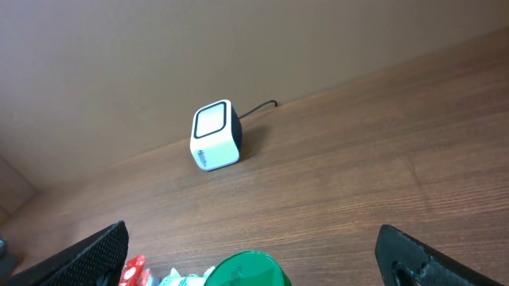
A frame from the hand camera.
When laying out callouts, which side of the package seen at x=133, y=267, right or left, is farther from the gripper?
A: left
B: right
A
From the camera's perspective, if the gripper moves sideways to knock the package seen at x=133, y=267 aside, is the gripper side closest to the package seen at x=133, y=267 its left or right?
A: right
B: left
B
